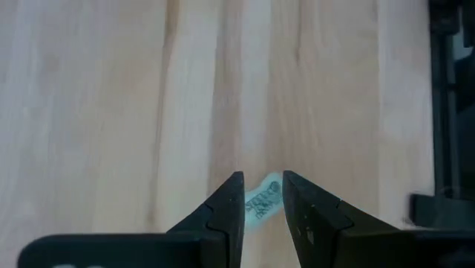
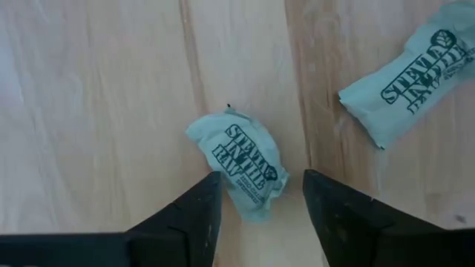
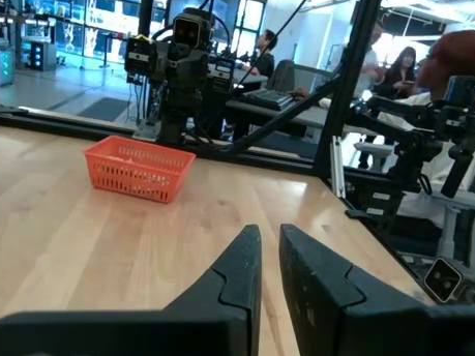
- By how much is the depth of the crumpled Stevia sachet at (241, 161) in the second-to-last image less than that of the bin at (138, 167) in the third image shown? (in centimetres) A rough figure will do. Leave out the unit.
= 38
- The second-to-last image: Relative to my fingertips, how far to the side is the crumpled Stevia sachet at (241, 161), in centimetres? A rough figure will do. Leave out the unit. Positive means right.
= -1
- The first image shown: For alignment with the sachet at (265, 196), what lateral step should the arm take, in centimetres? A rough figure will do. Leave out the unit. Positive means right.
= 1
